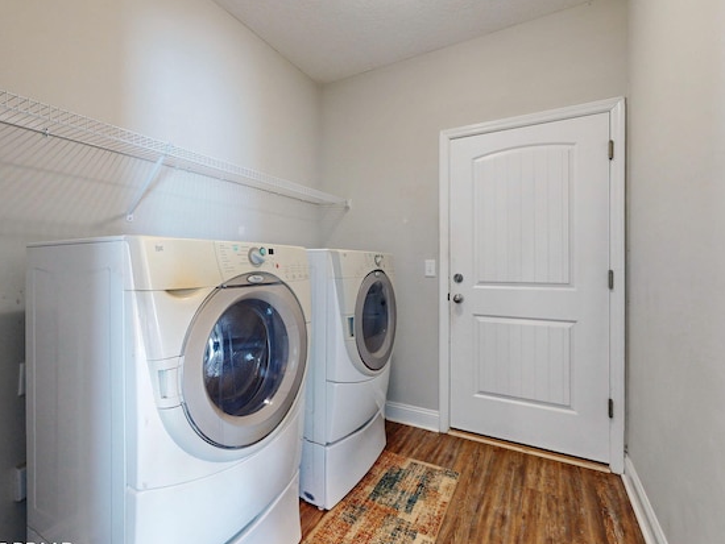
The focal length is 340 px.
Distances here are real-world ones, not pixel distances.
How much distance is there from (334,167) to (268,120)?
0.59 metres

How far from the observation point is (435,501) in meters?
1.55

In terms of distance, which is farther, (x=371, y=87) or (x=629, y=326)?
(x=371, y=87)

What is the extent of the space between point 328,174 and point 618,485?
254cm

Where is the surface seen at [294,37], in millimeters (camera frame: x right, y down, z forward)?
(-423, -1477, 2086)

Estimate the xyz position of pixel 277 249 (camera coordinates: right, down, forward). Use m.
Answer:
(-0.29, -0.08, 1.16)

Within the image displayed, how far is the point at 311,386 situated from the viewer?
5.13 feet

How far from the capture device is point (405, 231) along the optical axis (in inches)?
90.7

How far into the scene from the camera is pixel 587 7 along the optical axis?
173cm

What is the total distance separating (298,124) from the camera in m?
2.42

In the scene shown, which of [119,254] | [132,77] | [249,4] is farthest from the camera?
[249,4]

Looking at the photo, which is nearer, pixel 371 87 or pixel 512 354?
pixel 512 354

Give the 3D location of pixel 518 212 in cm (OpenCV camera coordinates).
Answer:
(92, -35, 193)

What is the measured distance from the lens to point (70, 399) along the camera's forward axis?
3.23 feet

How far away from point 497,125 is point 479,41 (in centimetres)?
57

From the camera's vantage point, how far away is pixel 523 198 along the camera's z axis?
1.92m

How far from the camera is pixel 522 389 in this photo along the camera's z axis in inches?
77.2

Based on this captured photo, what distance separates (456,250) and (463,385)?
2.81ft

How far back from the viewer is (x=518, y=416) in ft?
6.48

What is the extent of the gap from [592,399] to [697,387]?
959 mm

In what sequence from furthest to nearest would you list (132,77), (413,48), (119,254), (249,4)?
1. (413,48)
2. (249,4)
3. (132,77)
4. (119,254)

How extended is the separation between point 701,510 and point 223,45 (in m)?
2.73

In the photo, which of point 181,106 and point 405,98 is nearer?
point 181,106
